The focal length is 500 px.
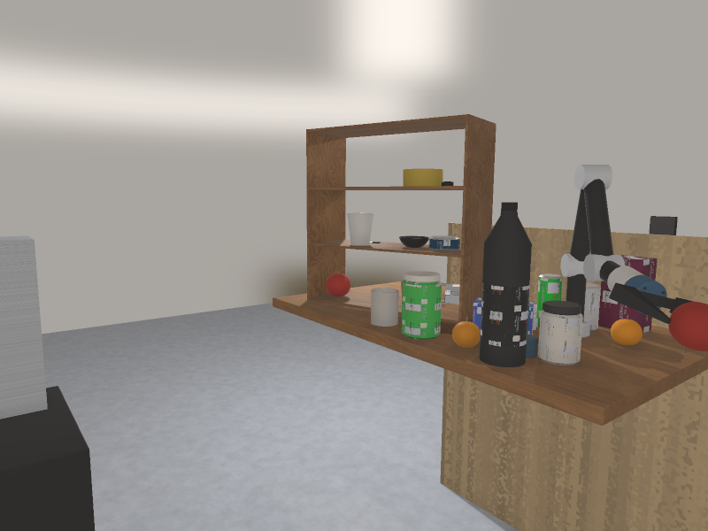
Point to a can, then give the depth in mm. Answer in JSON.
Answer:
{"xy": [444, 242], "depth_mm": 1348}

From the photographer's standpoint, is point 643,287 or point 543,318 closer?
point 643,287

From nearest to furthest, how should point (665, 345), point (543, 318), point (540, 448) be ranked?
point (543, 318)
point (665, 345)
point (540, 448)

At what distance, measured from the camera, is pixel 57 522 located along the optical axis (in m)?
1.44

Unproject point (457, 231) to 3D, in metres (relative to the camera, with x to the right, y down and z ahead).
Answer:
(0.419, -0.138, 2.050)

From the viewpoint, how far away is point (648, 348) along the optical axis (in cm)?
108.9

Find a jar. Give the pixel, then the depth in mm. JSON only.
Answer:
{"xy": [560, 333], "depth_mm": 960}

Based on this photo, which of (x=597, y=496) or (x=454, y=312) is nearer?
(x=454, y=312)

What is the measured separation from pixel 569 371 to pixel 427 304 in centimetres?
32.0

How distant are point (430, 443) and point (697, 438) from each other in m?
1.38

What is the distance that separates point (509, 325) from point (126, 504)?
6.134ft

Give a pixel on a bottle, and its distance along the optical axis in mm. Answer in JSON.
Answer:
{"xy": [505, 291], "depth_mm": 942}

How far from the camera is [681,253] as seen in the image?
4.621 ft

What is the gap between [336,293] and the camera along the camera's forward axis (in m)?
1.56

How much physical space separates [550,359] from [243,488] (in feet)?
5.51

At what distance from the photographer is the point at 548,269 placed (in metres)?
1.74

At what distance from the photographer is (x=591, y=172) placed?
3.512 ft

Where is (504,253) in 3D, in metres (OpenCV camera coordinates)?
(0.279, -0.022, 0.934)

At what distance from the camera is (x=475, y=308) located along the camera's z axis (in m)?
1.16

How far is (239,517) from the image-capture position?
1990 millimetres
